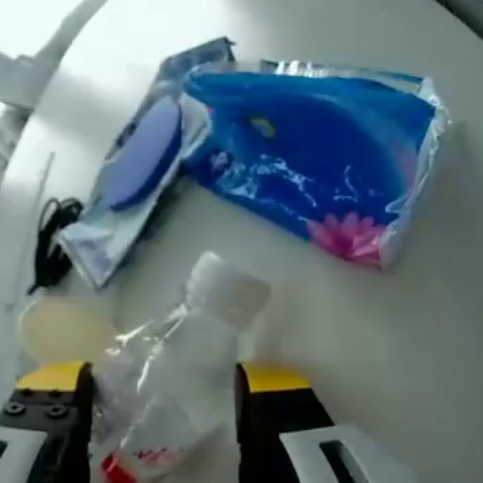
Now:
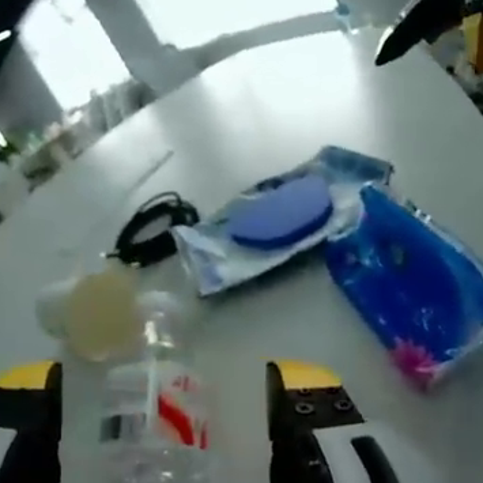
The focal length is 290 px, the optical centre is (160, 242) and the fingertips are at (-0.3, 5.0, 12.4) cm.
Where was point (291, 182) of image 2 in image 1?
[143, 119]
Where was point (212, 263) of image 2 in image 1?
[101, 247]
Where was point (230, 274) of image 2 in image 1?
[117, 248]
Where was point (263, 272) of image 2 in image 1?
[141, 229]
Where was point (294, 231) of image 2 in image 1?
[157, 168]
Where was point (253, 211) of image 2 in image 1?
[119, 171]
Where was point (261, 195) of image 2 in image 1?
[122, 149]
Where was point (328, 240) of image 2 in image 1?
[183, 157]
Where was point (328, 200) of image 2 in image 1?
[178, 115]
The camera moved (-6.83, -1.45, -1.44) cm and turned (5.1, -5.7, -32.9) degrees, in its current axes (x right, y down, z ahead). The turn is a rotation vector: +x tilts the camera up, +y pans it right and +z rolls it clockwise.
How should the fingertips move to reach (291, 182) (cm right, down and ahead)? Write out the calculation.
Match in image 1: (143, 119)
Lens distortion: too large to triangulate
Depth by eye ≈ 27.2 cm
Right of the camera ≈ 13.5 cm
Down from the camera ≈ -6.1 cm
Offset = (right, down, depth) - fingertips = (13.5, -6.1, 27.2) - (-0.3, 5.0, 12.4) = (13.8, -11.1, 14.8) cm
Between the fingers? no
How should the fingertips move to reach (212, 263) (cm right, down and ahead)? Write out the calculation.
Match in image 1: (101, 247)
Lens distortion: small
With the camera's turn undone = (101, 247) rotated by (-5.1, 5.7, 32.9) degrees = (128, 247)
Shift in x = 128 - 212 = -84 px
Pixels from centre = 128 - 160 = -32 px
Depth = (focal length * move right - pixels from centre * move ahead) / shift = (290 * (-6.83) - (-32) * (-1.44)) / (-84) = (-1980.7 - 46.08) / (-84) = -2026.78 / (-84) = 24.1 cm
Right of the camera = (x - centre x) * depth / focal length = (212 - 160) * 24.1 / 290 = 4.3 cm
Down from the camera = (y - centre y) * depth / focal length = (263 - 242) * 24.1 / 290 = 1.7 cm
Offset = (right, down, depth) - fingertips = (4.3, 1.7, 24.1) - (-0.3, 5.0, 12.4) = (4.6, -3.3, 11.7) cm
Between the fingers? no
